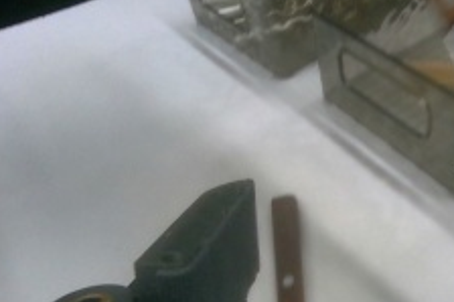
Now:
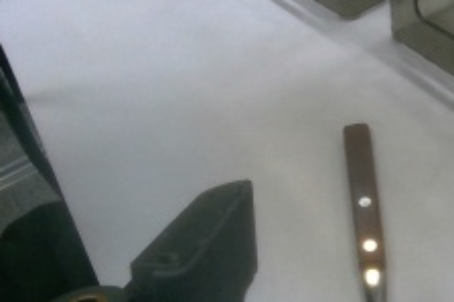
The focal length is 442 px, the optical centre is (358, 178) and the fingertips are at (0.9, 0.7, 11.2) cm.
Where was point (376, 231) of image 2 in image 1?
out of view
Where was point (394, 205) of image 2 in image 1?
[319, 279]
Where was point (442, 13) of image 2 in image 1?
[365, 77]
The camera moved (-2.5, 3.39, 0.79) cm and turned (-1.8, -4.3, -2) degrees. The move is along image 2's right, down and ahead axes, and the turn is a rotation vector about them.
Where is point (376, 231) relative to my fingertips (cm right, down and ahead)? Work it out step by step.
In image 1: out of view, so can't triangulate
Estimated depth ≈ 23.2 cm
Right of the camera = (x - centre x) * depth / focal length = (376 - 358) * 23.2 / 442 = 0.9 cm
Down from the camera = (y - centre y) * depth / focal length = (231 - 178) * 23.2 / 442 = 2.8 cm
From the fingertips = (right, down, depth) - fingertips = (0.9, 2.8, 23.2) - (0.9, 0.7, 11.2) = (0.0, 2.1, 12.0) cm
Would closing now pinch that exact spot? no
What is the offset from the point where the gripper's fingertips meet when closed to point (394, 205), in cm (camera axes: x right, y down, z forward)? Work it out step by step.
In image 1: (319, 279)
Lens distortion: small
Without the rotation = (319, 279) rotated by (1.8, 4.3, 2) degrees = (349, 263)
Shift in y = 263 - 205 = 58 px
Pixels from centre = 263 - 178 = 85 px
Depth = (focal length * move down - pixels from centre * move ahead) / shift = (442 * 3.39 - 85 * 0.79) / 58 = (1498.38 - 67.15) / 58 = 1431.23 / 58 = 24.7 cm
Right of the camera = (x - centre x) * depth / focal length = (394 - 358) * 24.7 / 442 = 2.0 cm
Down from the camera = (y - centre y) * depth / focal length = (205 - 178) * 24.7 / 442 = 1.5 cm
From the fingertips = (right, down, depth) - fingertips = (2.0, 1.5, 24.7) - (0.9, 0.7, 11.2) = (1.1, 0.8, 13.5) cm
Would closing now pinch that exact spot? no
